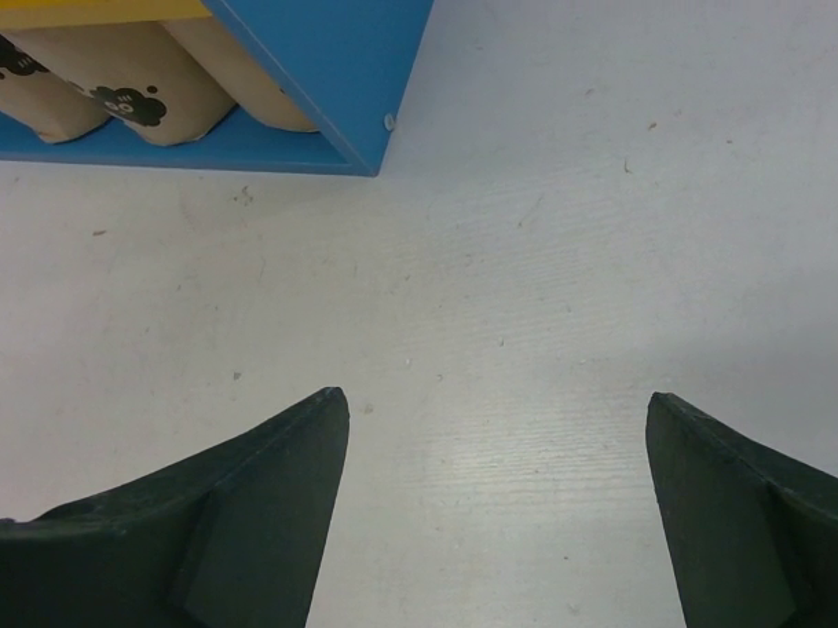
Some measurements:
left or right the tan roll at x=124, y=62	left
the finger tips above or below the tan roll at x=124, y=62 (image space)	below
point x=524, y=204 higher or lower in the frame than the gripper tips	higher
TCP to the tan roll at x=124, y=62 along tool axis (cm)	26.5
